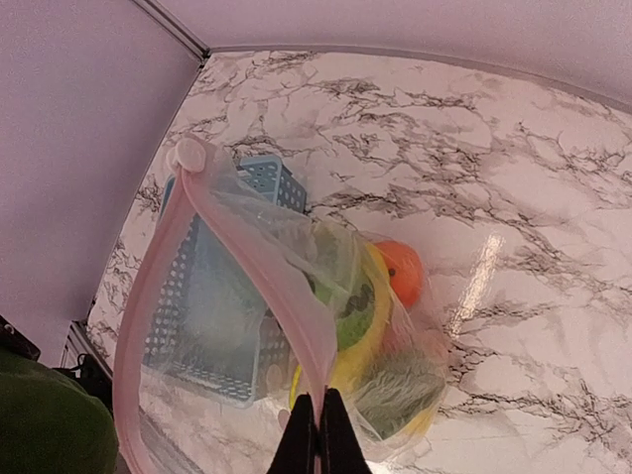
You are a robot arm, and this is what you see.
measured depth of the surface at <456, 313> - 35 centimetres.
camera-to-surface at <309, 146> distance - 49 centimetres.
measured depth of the surface at <224, 418> - 43 centimetres.
farther from lens, the surface at <307, 155> or the surface at <580, 139> - The surface at <307, 155>.
